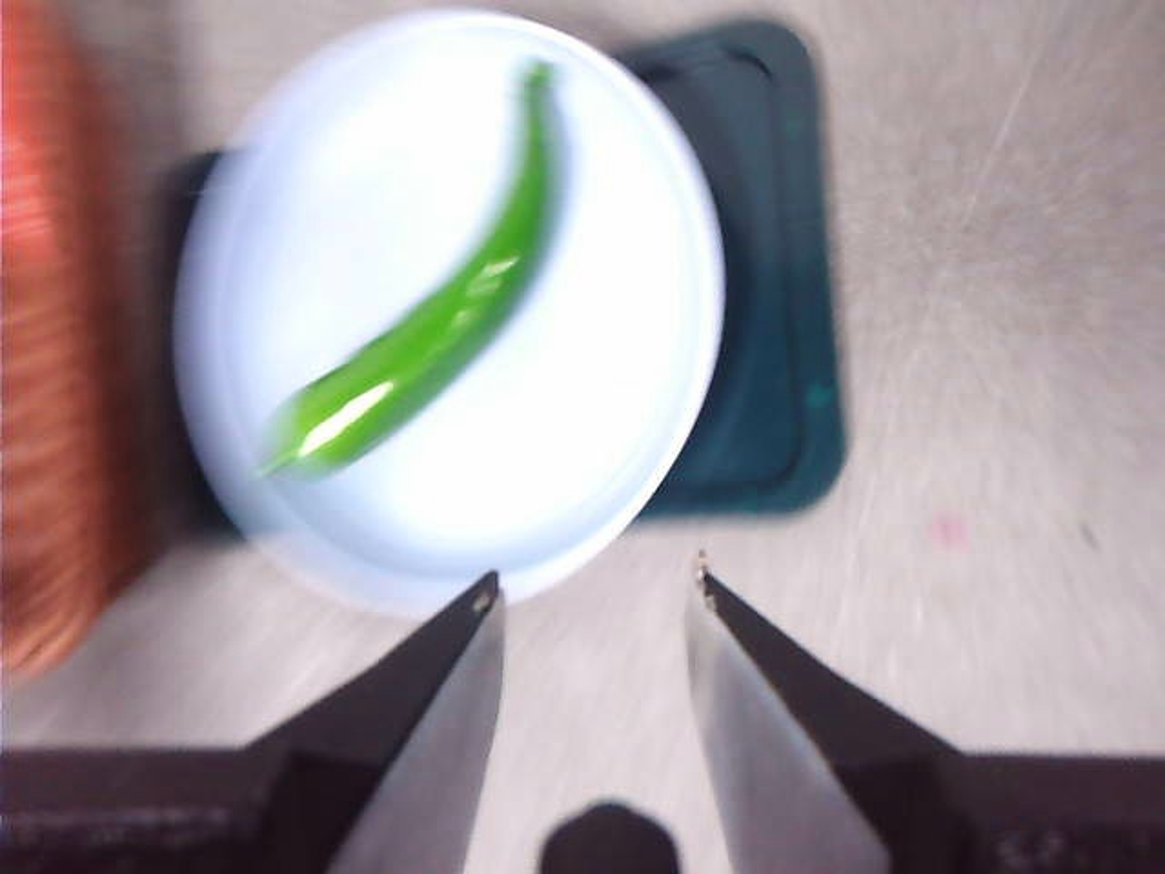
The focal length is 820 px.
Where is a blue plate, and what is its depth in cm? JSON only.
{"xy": [601, 365], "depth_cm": 27.1}
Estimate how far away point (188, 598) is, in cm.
33.8
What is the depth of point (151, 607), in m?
0.344
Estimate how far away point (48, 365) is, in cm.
28.2
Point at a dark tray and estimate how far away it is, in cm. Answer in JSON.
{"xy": [774, 346], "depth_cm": 25.5}
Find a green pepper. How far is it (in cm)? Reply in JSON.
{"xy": [426, 328], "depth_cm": 26.2}
